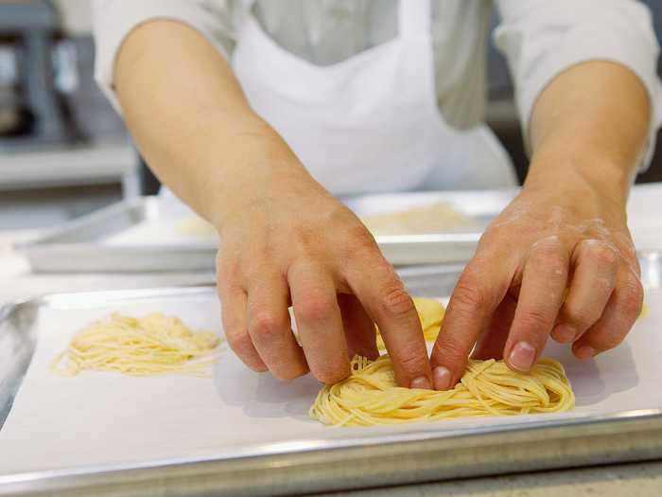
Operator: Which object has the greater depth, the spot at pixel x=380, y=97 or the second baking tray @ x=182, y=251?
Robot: spot at pixel x=380, y=97
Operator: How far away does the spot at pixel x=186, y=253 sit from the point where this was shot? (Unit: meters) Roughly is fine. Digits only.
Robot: 1.2
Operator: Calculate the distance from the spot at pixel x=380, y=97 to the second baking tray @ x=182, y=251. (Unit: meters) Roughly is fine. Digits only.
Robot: 0.4
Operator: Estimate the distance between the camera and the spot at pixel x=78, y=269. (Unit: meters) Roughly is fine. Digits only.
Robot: 1.2
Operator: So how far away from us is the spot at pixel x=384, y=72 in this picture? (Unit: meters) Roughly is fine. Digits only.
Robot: 1.4
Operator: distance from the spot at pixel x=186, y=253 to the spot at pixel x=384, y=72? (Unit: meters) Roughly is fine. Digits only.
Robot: 0.4
